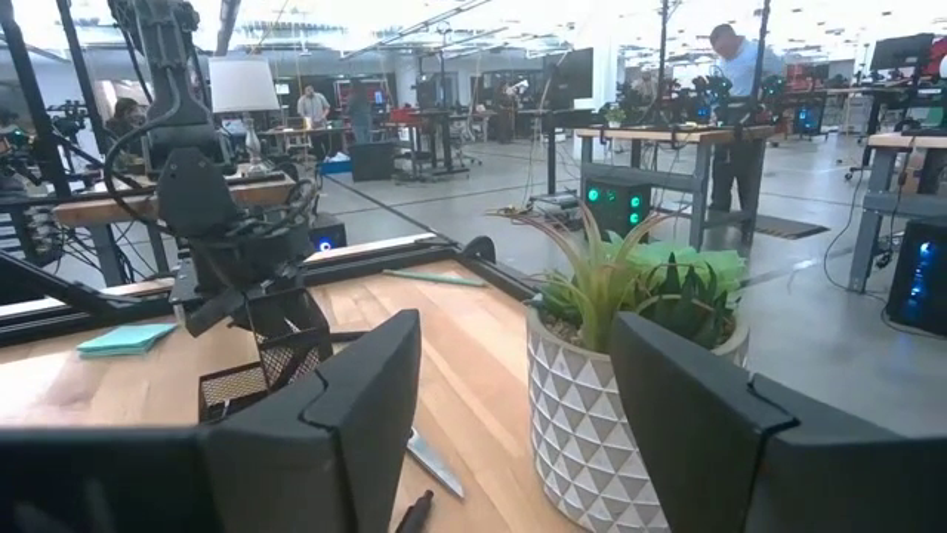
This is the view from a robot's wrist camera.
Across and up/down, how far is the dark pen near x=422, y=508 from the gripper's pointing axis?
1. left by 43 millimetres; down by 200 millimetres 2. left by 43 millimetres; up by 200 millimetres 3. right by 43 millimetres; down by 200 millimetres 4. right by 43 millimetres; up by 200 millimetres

1

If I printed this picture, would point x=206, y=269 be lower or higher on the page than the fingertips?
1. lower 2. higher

2

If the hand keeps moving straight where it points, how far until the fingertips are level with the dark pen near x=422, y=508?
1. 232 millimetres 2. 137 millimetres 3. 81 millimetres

2

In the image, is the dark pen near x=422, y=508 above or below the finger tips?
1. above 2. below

2

